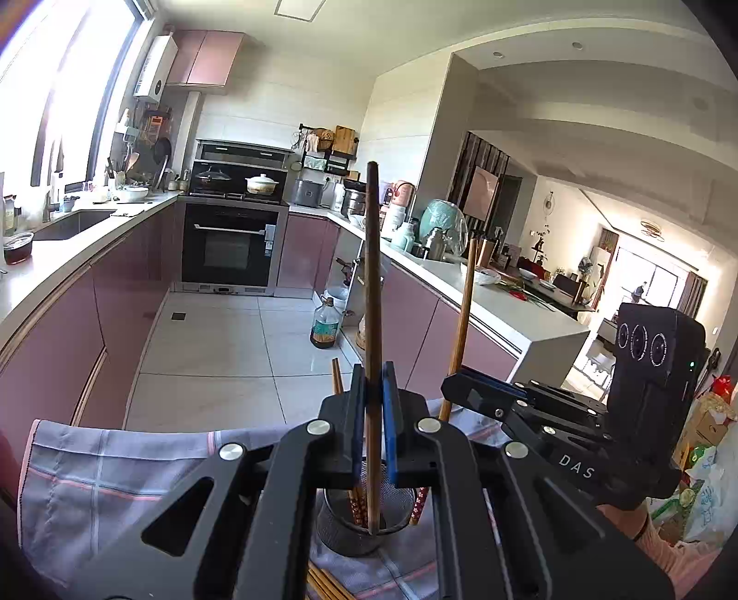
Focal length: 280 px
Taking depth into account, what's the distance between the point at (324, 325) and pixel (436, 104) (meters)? 1.67
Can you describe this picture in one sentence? A black gripper holds a wooden chopstick upright over a dark mesh cup on a checked cloth, with a kitchen with pink cabinets and white counters behind it.
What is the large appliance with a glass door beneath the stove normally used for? Baking or heating food
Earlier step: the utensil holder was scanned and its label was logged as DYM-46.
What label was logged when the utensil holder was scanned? DYM-46
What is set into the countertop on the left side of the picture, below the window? It is a kitchen sink.
